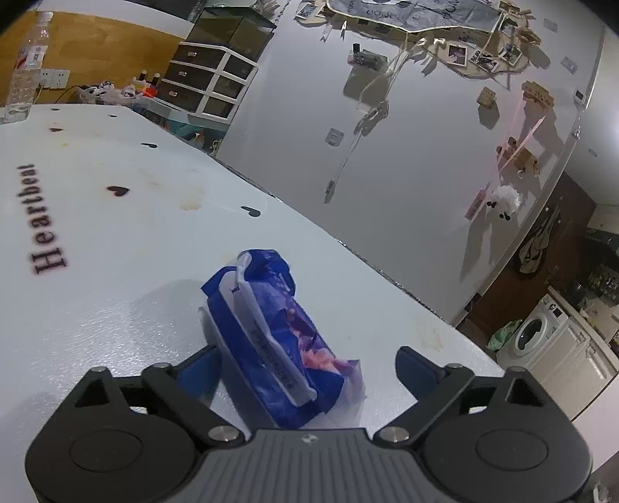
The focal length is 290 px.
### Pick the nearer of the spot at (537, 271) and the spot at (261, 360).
the spot at (261, 360)

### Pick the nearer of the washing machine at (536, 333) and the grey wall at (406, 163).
the grey wall

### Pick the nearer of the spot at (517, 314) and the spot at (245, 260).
the spot at (245, 260)

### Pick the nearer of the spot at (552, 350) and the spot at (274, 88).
the spot at (274, 88)

